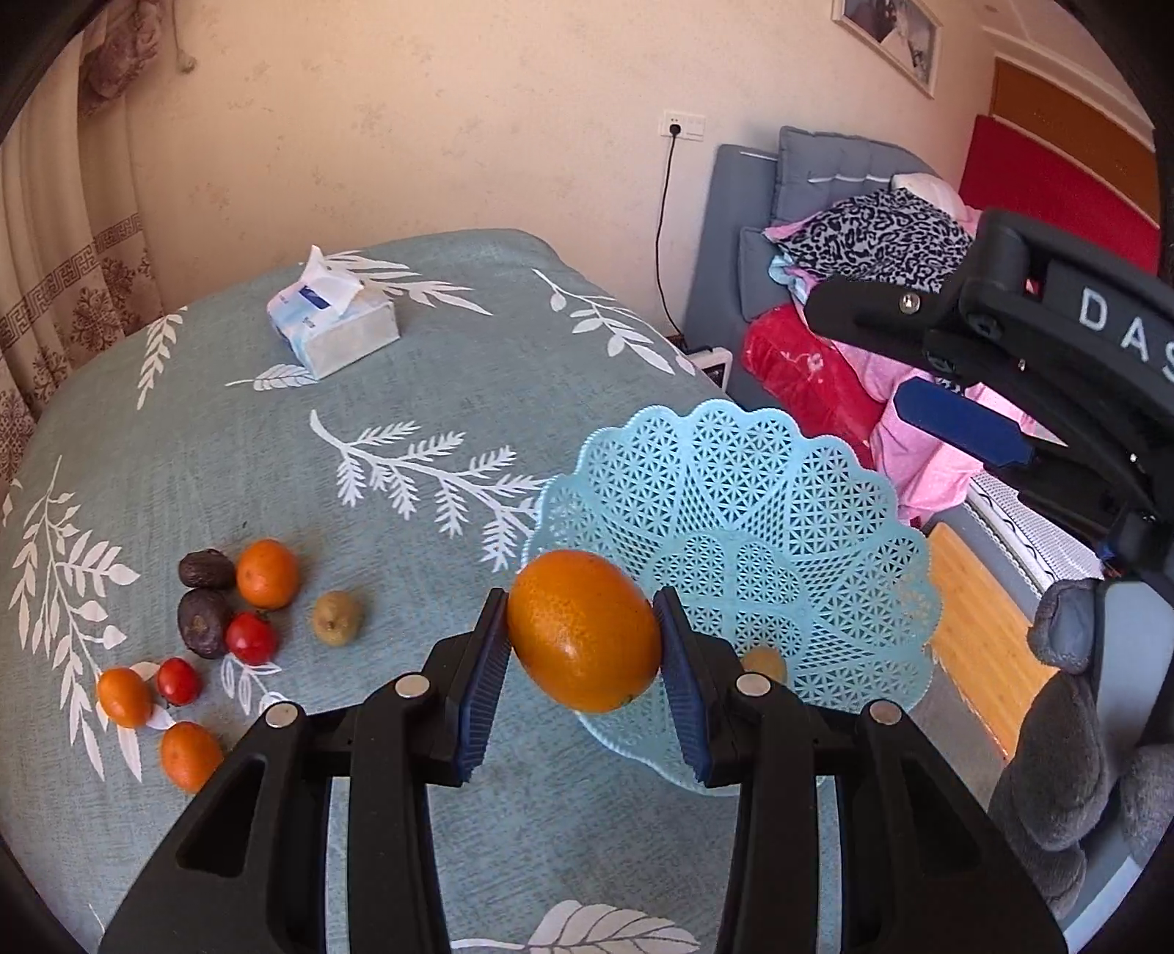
Out of the tissue box at <332, 319> and the orange at <585, 634>, the wider one in real life is the tissue box.
Looking at the image, the tissue box at <332, 319> is positioned relative to the orange at <585, 634> in this vertical direction: up.
The horizontal direction the orange at <585, 634> must move in the image to reach the tissue box at <332, 319> is left.
